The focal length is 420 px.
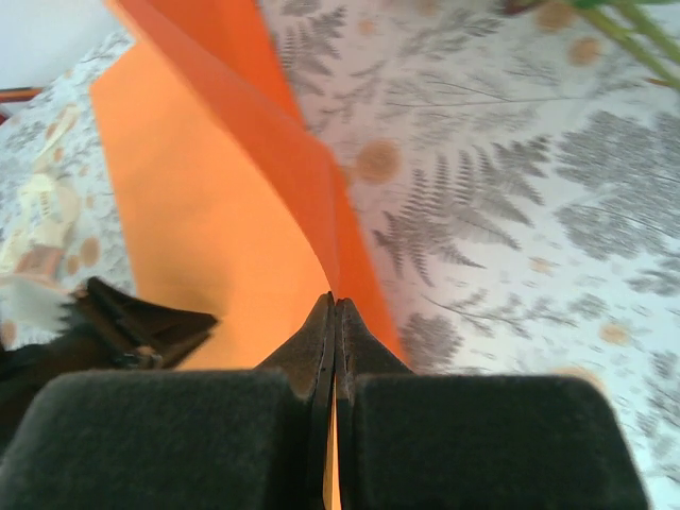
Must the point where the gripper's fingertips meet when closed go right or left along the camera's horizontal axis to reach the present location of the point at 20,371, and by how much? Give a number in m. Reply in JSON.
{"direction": "left", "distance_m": 0.231}

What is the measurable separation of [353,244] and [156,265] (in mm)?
254

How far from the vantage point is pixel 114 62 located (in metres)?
0.55

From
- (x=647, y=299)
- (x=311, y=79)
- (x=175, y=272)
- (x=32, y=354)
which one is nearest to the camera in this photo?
(x=647, y=299)

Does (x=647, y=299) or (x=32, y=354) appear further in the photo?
(x=32, y=354)

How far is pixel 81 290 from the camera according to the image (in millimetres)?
362

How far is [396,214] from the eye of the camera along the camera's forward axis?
36.2cm

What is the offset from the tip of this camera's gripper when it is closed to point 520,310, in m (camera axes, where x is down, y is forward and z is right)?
(0.024, 0.165, 0.136)

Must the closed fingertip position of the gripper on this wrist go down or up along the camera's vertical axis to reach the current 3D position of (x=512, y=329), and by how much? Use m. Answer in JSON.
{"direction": "down", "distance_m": 0.039}

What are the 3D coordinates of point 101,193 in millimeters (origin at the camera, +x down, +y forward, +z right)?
(-78, 542, -314)

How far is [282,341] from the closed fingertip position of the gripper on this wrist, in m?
0.27

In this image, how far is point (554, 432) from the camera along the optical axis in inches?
1.24

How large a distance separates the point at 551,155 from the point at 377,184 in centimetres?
14.0

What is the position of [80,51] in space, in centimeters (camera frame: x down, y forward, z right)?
(-28.6, 58.6, -37.1)

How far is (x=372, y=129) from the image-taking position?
1.239ft

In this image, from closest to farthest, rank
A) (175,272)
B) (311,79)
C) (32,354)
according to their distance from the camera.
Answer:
(32,354)
(311,79)
(175,272)

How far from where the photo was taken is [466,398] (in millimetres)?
33

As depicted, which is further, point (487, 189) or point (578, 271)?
point (487, 189)

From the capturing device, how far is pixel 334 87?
1.306 ft

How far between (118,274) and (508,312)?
45.1 centimetres

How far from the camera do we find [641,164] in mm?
286

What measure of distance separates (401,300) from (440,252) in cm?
5.2

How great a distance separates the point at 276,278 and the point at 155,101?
10.99 inches

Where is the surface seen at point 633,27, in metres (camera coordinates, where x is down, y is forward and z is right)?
(-0.161, 0.294, 0.207)

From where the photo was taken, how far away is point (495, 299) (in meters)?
0.32

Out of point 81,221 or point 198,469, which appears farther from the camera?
point 81,221

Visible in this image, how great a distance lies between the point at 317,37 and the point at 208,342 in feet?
1.08
